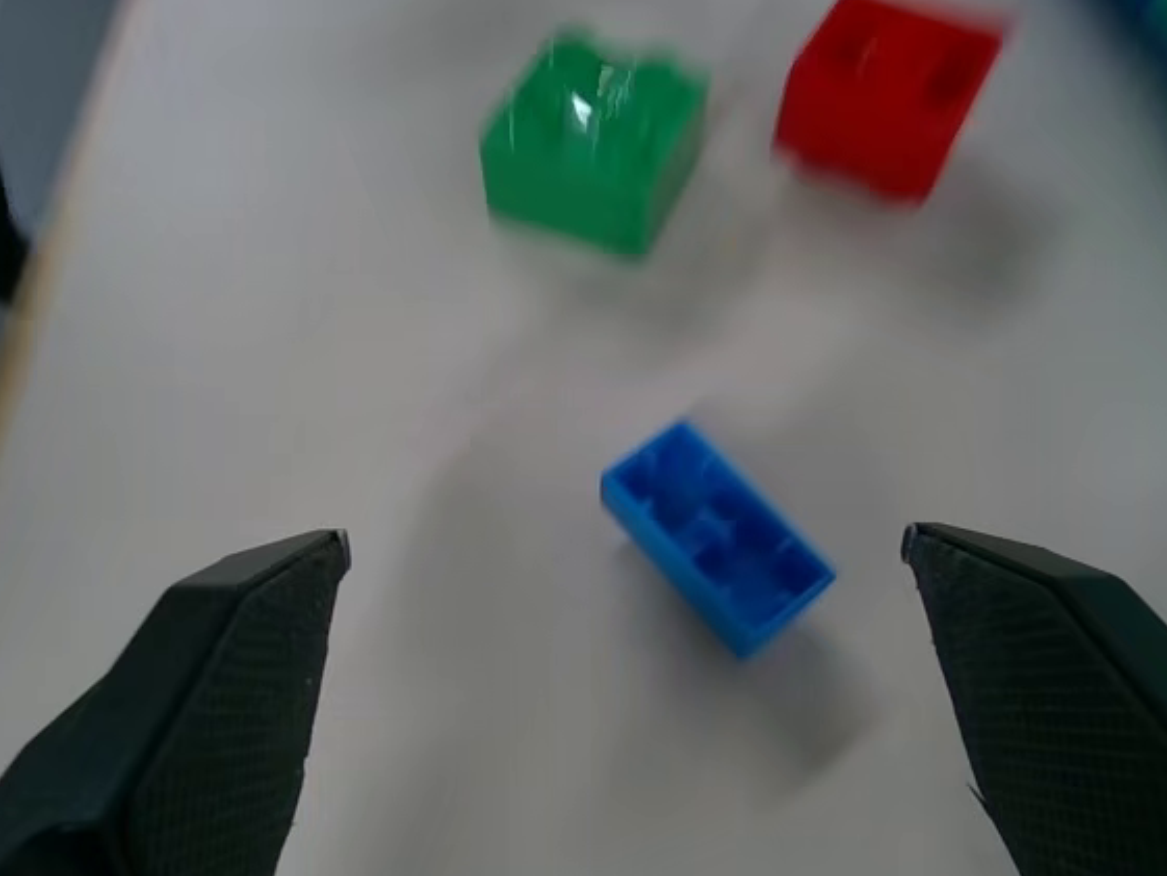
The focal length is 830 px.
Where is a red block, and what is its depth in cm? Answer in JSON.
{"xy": [887, 80], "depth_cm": 14.8}
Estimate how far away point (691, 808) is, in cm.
11.5
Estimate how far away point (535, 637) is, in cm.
12.6
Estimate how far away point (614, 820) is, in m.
0.114
